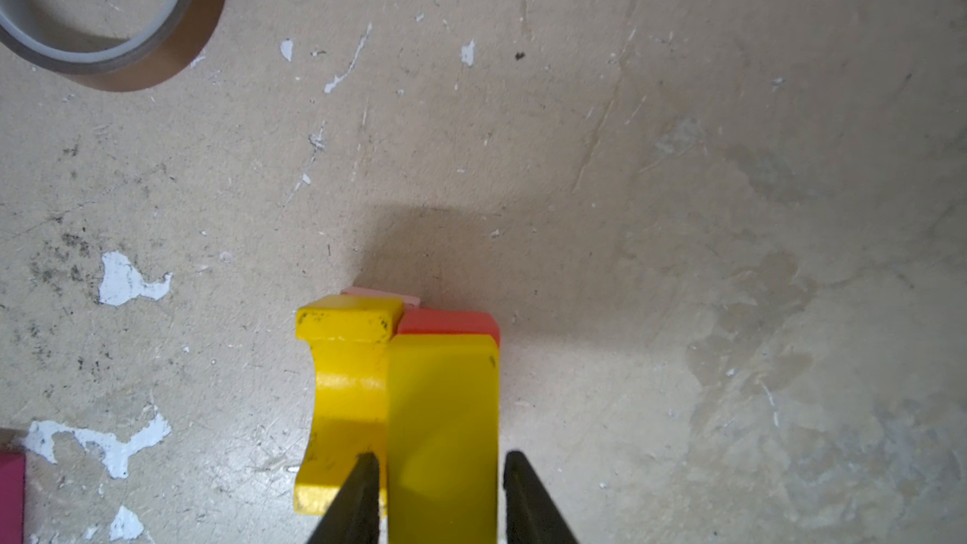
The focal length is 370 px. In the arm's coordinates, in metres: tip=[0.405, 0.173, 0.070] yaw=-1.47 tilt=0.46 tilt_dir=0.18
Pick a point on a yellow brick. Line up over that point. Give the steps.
Yellow brick: at (440, 421)
Where the gripper would land: (435, 476)
Gap right in the picture ≈ 0.002 m
Gap up in the picture ≈ 0.015 m
Picture right, in the arm's axes = (cos(yaw), sin(yaw)) = (cos(-1.47), sin(-1.47)) = (0.101, -0.995)
Picture up, in the arm's axes = (-sin(yaw), cos(yaw)) = (0.995, 0.101)
Move = gap right × picture right + gap up × picture up = 0.002 × (0.101, -0.995) + 0.015 × (0.995, 0.101) = (0.015, 0.000) m
Goal = tip + move = (0.405, 0.173) + (0.015, 0.000) = (0.420, 0.173) m
Length of the move = √(0.015² + 0.000²) = 0.015 m
Lined up to begin with (within 0.02 m)? 0.015 < 0.02, so yes
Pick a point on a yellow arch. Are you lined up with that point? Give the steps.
Yellow arch: at (347, 393)
Where the gripper would land: (435, 476)
Gap right in the picture ≈ -0.030 m
Gap up in the picture ≈ 0.010 m
Picture right, in the arm's axes = (cos(yaw), sin(yaw)) = (cos(-1.47), sin(-1.47)) = (0.101, -0.995)
Picture up, in the arm's axes = (-sin(yaw), cos(yaw)) = (0.995, 0.101)
Move = gap right × picture right + gap up × picture up = -0.030 × (0.101, -0.995) + 0.010 × (0.995, 0.101) = (0.007, 0.031) m
Goal = tip + move = (0.405, 0.173) + (0.007, 0.031) = (0.412, 0.204) m
Length of the move = √(0.007² + 0.031²) = 0.032 m
Lined up (within 0.02 m)? 0.032 ≥ 0.02, so no
